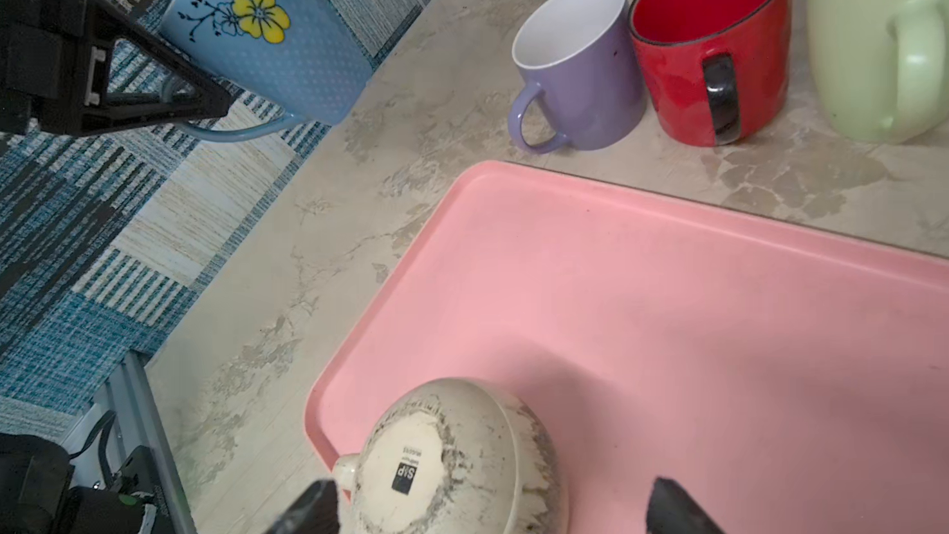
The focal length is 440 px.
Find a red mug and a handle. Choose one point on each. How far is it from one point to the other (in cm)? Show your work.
Red mug: pixel (713, 11), depth ≈ 29.6 cm
Handle: pixel (717, 67), depth ≈ 23.0 cm
Difference in the image plane ≈ 7.1 cm
Depth difference = 29.6 - 23.0 = 6.6 cm
Distance = √(difference in the image plane² + depth difference²) = √(7.1² + 6.6²) = 9.7 cm
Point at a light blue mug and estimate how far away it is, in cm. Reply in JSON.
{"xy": [249, 19], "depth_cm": 24.1}
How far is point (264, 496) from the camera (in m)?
0.35
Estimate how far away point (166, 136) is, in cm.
59.5
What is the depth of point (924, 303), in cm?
19.9
